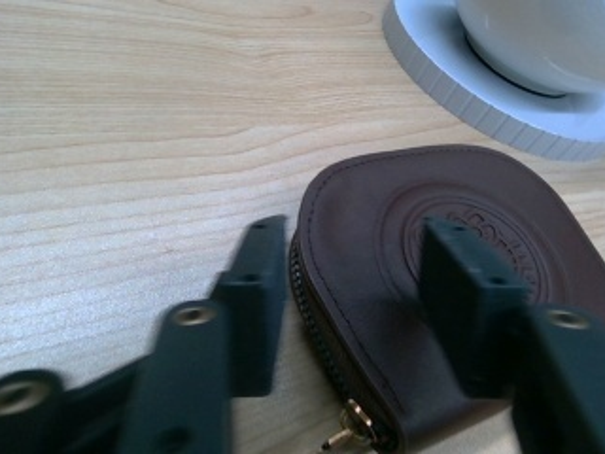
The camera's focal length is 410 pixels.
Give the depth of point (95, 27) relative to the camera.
17.8 cm
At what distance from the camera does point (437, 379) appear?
10.3 cm
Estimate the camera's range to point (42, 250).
11.9 cm
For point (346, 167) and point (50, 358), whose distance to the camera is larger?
point (346, 167)
